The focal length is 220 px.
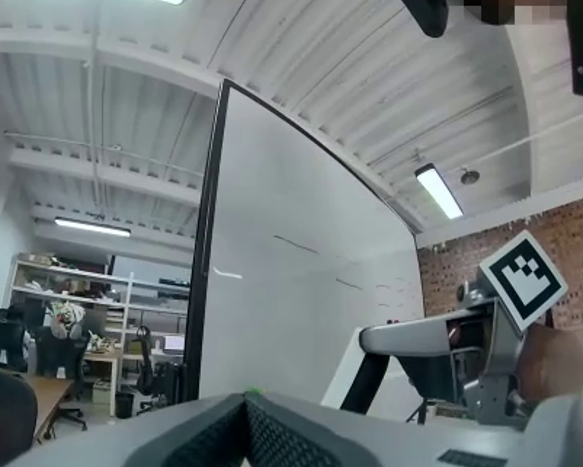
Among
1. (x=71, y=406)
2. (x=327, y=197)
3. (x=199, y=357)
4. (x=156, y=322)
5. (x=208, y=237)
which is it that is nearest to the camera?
(x=199, y=357)

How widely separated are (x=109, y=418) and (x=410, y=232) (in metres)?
3.55

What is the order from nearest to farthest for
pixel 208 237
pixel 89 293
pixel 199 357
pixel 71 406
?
pixel 199 357 < pixel 208 237 < pixel 71 406 < pixel 89 293

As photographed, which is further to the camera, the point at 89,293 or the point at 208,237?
the point at 89,293

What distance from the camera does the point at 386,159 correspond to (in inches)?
106.64

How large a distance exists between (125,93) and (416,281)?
104.52 inches

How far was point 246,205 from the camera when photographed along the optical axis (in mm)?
384

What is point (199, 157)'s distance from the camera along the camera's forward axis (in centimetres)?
247.9

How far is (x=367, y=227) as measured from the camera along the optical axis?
76.2cm

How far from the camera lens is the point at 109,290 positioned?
135.23 inches

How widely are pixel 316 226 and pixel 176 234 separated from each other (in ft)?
14.66

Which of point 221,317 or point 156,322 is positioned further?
point 156,322

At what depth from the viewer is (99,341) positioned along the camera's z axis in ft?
6.95

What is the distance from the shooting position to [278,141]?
53.8 cm

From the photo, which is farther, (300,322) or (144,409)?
(144,409)

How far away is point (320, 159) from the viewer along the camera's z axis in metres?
0.67

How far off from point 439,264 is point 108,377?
5.86m

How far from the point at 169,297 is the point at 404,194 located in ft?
15.88

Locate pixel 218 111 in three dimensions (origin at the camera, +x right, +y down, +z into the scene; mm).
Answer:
(-136, -255, 419)

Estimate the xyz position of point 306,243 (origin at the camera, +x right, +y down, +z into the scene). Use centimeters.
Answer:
(3.1, 2.1, 47.4)

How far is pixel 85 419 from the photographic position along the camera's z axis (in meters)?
1.19

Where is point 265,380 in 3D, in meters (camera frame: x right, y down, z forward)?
(-0.033, 0.227, 0.291)

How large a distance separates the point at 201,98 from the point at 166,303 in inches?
158.03
